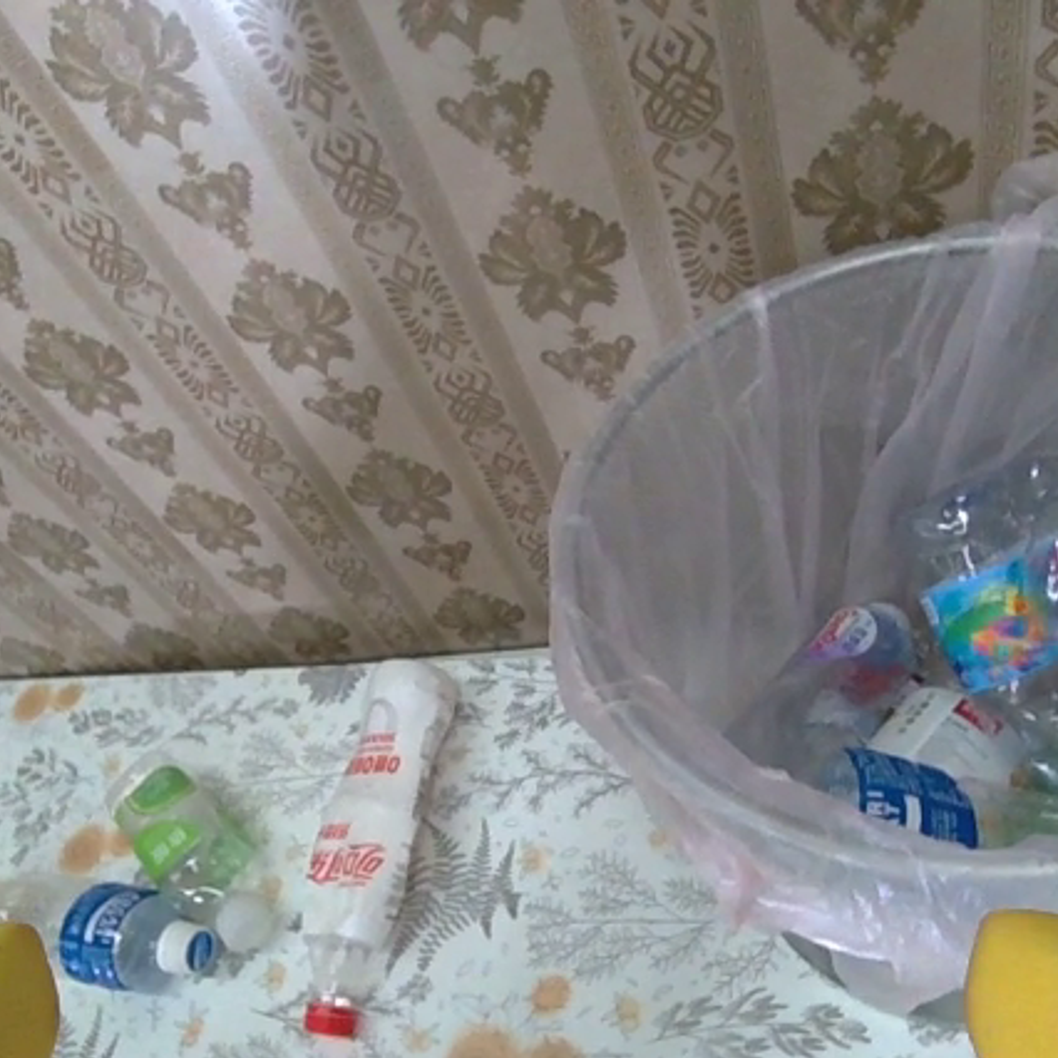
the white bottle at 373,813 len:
23 cm
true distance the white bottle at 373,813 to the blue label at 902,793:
32 cm
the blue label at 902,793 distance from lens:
38 cm
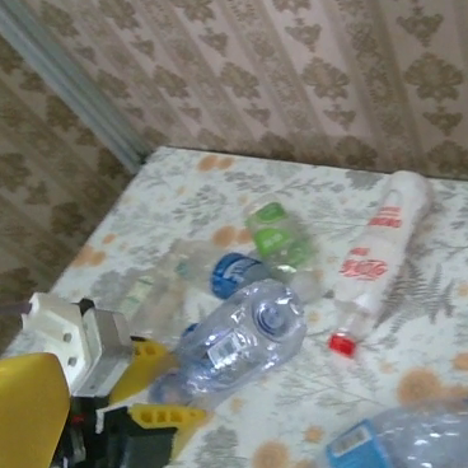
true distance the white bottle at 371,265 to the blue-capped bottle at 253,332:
24 cm
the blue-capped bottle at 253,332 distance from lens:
35 cm
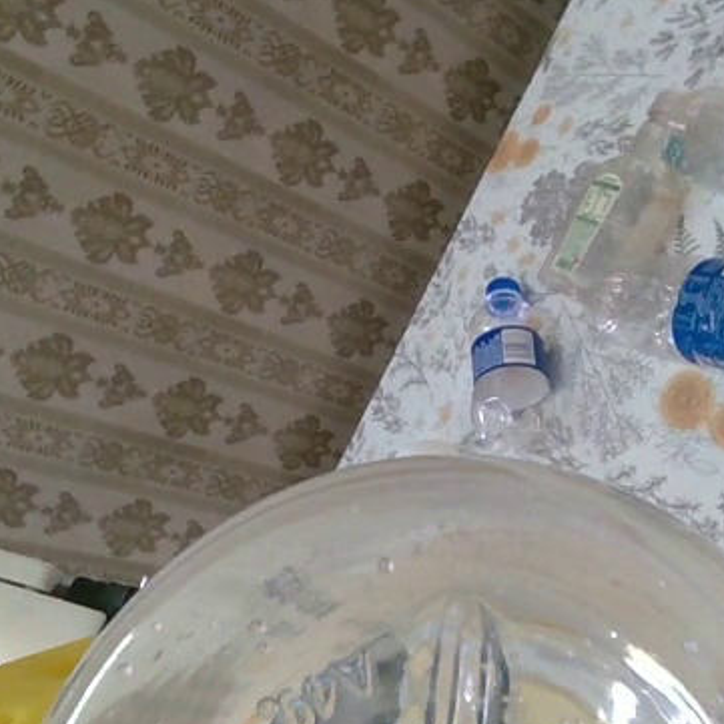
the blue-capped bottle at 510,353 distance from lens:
59 cm
